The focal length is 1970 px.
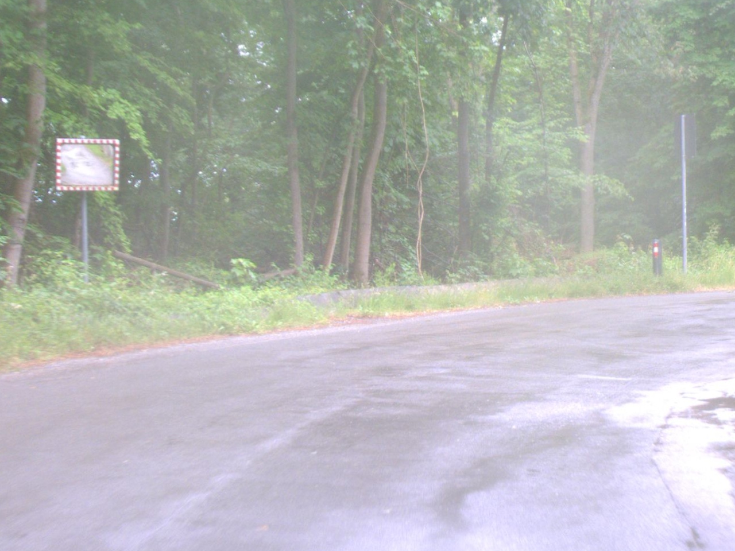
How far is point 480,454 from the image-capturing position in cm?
1301

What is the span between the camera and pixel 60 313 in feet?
68.5

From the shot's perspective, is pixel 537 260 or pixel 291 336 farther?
pixel 537 260

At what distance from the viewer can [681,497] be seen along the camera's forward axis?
11.2 metres

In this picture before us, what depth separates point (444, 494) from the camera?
11.1 metres

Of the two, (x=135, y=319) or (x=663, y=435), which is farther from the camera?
(x=135, y=319)

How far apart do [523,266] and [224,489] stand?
90.0 feet

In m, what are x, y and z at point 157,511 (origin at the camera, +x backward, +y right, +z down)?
(-10.30, -1.10, 1.23)

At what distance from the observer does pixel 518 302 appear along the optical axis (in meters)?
32.6

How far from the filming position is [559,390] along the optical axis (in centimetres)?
1823

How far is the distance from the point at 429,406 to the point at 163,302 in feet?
28.5

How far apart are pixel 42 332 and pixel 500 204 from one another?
2418 centimetres

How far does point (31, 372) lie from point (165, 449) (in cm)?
589

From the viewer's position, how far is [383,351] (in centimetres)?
2192

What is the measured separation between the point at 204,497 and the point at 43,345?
9269mm

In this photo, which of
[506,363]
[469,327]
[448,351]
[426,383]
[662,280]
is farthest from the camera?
[662,280]

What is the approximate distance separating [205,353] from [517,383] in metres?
3.76

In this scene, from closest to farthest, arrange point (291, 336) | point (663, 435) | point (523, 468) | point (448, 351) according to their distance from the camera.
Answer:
point (523, 468)
point (663, 435)
point (448, 351)
point (291, 336)

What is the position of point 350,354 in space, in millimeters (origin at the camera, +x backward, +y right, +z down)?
(-21479, -187, 862)

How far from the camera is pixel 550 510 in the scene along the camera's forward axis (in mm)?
10611

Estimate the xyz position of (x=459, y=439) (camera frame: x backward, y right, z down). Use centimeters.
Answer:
(-1385, 65, 115)

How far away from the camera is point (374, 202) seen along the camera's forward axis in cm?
4200

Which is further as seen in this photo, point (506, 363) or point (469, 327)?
point (469, 327)
